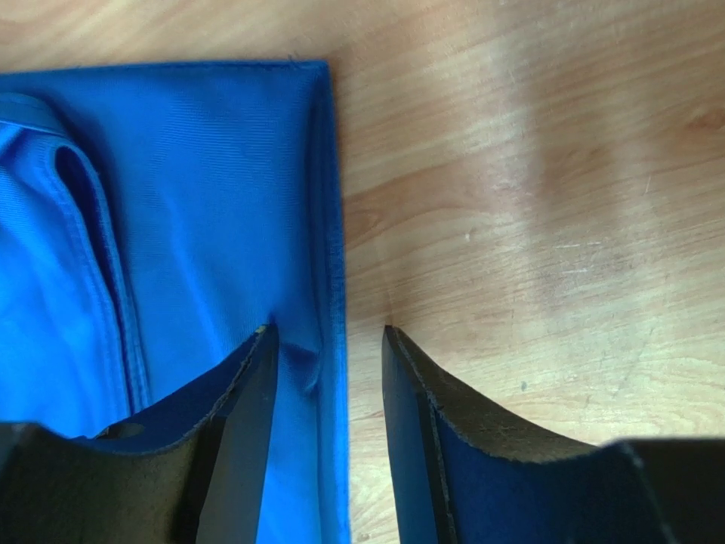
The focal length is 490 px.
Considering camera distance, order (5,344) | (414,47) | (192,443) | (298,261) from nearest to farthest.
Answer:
(192,443) → (414,47) → (298,261) → (5,344)

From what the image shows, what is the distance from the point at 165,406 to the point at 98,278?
0.08 m

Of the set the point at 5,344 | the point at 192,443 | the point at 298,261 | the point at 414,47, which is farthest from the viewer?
the point at 5,344

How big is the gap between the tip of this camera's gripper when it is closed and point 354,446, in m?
0.05

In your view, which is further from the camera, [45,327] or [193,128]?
[45,327]

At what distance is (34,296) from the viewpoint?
0.15 metres

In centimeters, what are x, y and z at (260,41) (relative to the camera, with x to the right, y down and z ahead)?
(-2.6, -5.9, 12.5)

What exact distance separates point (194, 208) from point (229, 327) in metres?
0.04

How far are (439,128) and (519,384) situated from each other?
0.271 ft

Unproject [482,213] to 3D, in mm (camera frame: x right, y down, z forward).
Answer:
(33, -16, 137)

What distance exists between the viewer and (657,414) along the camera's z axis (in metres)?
0.15

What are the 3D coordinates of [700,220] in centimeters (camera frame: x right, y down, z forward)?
(8.8, -1.3, 13.2)

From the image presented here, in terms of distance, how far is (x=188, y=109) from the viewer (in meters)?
0.13

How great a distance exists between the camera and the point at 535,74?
0.12 meters

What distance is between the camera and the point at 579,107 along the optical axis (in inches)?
4.89

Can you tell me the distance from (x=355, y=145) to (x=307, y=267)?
0.04 m

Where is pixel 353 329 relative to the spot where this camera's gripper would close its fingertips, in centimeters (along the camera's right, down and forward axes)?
(0.7, -0.2, 0.5)

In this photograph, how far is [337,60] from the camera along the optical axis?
125mm

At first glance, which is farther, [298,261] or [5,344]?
[5,344]

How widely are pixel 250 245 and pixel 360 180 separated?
3.7 cm

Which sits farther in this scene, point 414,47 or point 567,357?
point 567,357

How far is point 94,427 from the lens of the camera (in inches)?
6.75

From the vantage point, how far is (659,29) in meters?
0.12

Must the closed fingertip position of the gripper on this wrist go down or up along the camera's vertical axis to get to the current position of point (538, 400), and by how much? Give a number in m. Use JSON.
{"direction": "down", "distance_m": 0.020}

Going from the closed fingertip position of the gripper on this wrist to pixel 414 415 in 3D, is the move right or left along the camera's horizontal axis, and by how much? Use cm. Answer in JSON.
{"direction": "right", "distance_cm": 2.0}

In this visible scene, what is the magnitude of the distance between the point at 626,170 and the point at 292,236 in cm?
8.9

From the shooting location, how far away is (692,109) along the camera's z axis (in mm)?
122
